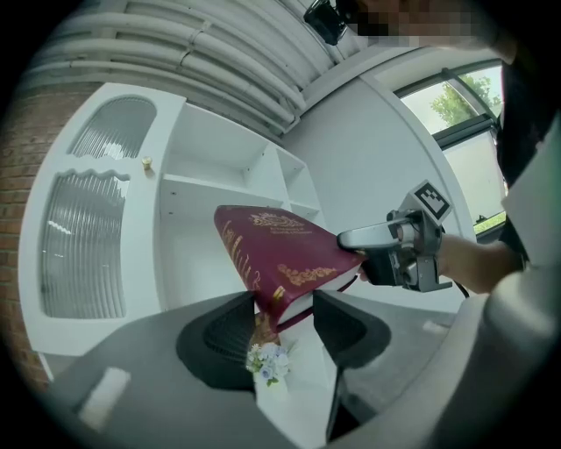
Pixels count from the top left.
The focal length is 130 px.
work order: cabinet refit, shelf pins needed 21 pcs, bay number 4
Q: Is point (301, 148) or point (401, 264) the nearer one?
A: point (401, 264)
Q: What's the camera's distance to point (301, 112), in inches?
A: 40.5 inches
Q: More than 13 inches between the camera and the book @ (280, 250)?
A: nope
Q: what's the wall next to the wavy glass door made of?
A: brick
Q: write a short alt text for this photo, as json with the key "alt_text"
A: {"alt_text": "a dark red book with gold decoration held by grippers in front of a white cabinet"}
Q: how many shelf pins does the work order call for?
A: the work order calls for 21 shelf pins.
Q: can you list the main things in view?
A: book, white cabinet, grippers, flowers, pipes, window, person
Q: What's nearer the camera in this picture, point (336, 157) or point (350, 260)?
A: point (350, 260)
